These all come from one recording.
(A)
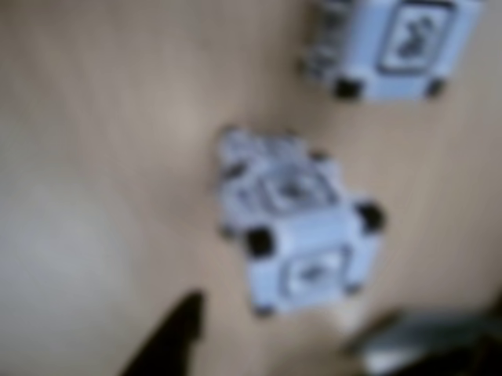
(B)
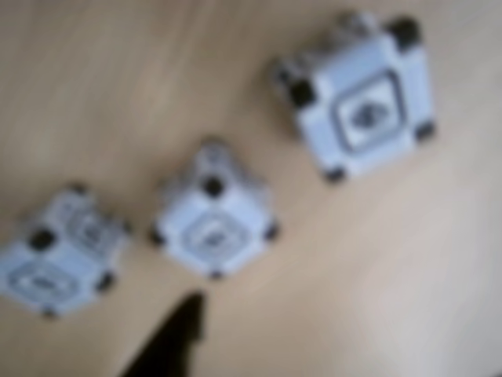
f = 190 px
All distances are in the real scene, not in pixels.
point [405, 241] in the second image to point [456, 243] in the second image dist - 45 millimetres.
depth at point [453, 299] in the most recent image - 185 millimetres.
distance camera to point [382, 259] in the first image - 172 millimetres.
